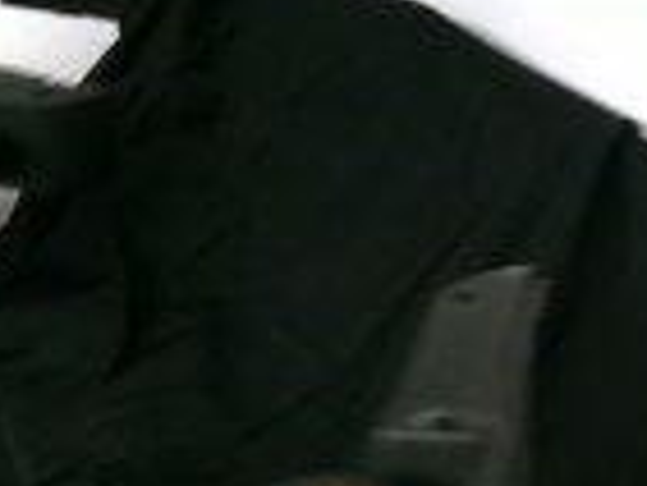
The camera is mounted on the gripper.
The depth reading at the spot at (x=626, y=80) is 0.21m.
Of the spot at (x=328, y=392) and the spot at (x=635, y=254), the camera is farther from the spot at (x=328, y=392).
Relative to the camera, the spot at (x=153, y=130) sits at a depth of 0.25m.
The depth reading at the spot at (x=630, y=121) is 0.18m.
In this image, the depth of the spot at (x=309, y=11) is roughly 0.25m.
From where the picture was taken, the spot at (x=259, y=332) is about 0.21m away.
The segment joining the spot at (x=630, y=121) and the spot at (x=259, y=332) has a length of 0.08m.
